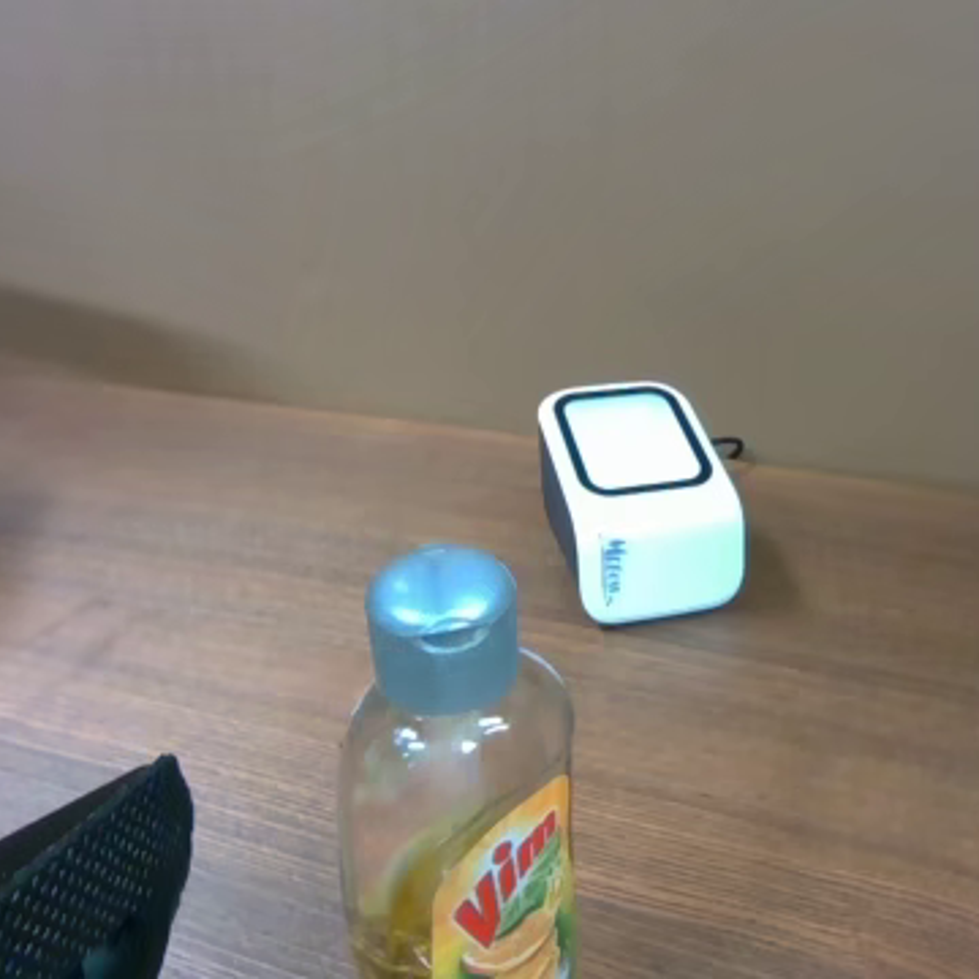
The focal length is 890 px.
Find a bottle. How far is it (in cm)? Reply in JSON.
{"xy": [458, 896], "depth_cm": 19.3}
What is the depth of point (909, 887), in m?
0.309
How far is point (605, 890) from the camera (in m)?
0.308
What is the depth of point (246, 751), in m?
0.368
